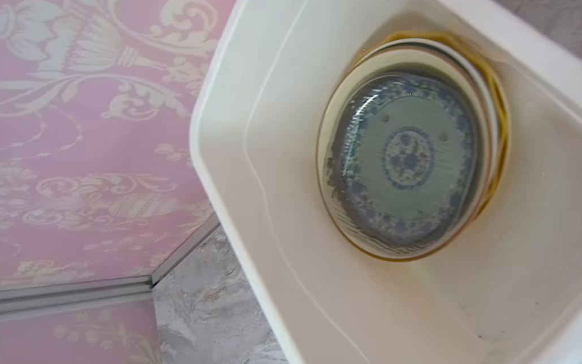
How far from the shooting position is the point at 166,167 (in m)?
0.57

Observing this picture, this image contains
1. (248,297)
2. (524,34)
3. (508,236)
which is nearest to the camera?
(524,34)

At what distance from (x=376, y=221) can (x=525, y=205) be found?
13.4 cm

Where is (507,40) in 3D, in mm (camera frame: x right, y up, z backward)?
(99, 61, -158)

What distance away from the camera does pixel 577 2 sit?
278 millimetres

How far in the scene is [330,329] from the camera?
0.28 metres

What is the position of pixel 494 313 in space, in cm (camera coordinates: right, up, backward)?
(18.5, -11.2, -31.7)

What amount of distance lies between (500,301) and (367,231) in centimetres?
13.4

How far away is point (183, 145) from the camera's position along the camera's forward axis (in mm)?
537

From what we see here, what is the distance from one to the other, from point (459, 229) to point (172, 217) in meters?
0.54

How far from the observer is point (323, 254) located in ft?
1.12

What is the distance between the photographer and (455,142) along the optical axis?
11.92 inches

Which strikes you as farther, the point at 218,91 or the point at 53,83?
the point at 53,83

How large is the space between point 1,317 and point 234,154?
0.64 m

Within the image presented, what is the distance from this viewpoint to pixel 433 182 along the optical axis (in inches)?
12.55

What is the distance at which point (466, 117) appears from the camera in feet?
0.94

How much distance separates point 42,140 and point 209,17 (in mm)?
231

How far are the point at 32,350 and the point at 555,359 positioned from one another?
2.891 ft

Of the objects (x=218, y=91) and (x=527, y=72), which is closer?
(x=527, y=72)

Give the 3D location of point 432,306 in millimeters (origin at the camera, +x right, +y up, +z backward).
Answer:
(137, -113, -348)

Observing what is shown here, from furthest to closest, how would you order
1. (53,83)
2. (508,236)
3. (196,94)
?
1. (196,94)
2. (53,83)
3. (508,236)

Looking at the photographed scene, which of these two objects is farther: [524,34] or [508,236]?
[508,236]

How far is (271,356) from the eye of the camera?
22.25 inches
